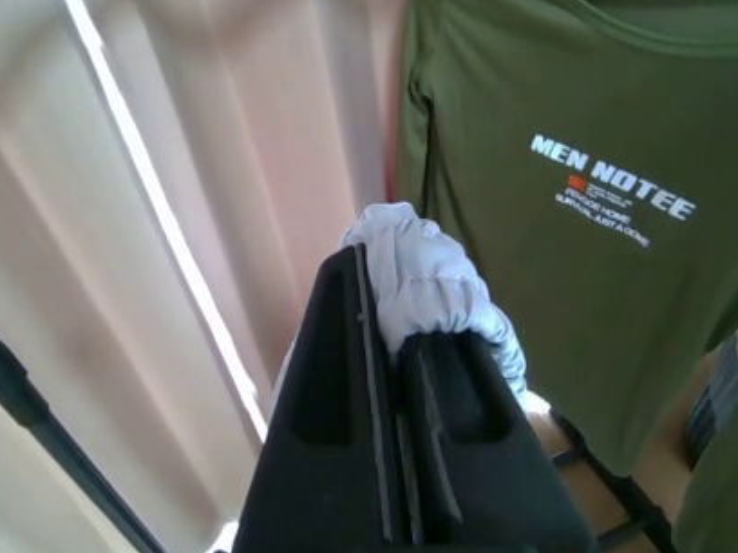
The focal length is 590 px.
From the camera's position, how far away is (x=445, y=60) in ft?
1.88

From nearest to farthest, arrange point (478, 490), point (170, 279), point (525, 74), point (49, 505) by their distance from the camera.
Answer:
point (478, 490), point (525, 74), point (170, 279), point (49, 505)

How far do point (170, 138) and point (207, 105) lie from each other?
0.06 m

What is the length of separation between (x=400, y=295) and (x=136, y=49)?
1.410 ft

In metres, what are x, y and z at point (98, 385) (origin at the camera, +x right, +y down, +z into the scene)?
(-0.340, 0.137, 0.721)

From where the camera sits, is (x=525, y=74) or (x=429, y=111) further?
(x=429, y=111)

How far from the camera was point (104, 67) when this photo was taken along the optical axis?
45.9cm

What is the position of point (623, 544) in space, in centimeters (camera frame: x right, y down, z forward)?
(43.2, 45.9, 102.6)

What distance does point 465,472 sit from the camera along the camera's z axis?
0.262 ft

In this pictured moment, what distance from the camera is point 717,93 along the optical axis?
420 millimetres

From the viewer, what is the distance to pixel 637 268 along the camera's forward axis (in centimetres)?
54.8

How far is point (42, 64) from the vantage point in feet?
1.49

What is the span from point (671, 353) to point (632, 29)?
296 mm

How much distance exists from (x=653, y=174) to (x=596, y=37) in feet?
0.38

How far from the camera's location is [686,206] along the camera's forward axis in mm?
482

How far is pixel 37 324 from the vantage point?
616 mm

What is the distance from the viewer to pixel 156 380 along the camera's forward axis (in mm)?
778

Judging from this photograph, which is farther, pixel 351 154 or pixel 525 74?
pixel 351 154

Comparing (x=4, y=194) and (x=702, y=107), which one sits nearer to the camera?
(x=702, y=107)

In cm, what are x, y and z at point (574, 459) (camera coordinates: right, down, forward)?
(38.5, 34.8, 114.0)

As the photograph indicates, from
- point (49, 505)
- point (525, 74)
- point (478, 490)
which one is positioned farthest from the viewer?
point (49, 505)

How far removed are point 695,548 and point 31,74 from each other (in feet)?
2.67

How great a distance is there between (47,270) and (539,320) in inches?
21.33
